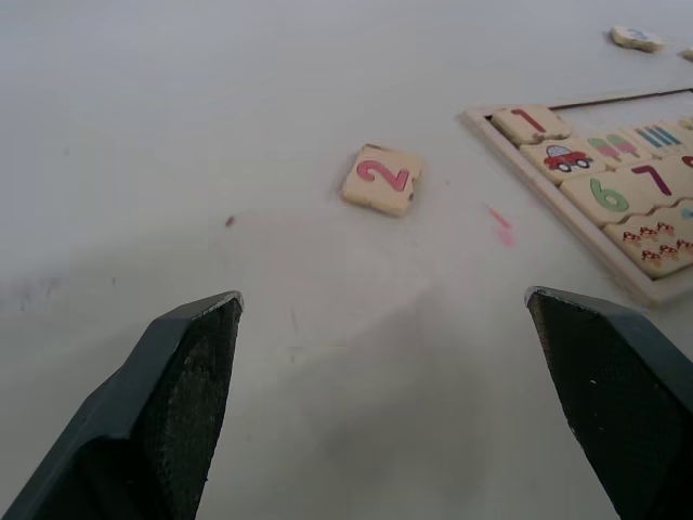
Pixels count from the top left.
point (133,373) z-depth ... 6.2 cm
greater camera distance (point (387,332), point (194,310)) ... point (387,332)
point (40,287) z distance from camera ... 12.6 cm
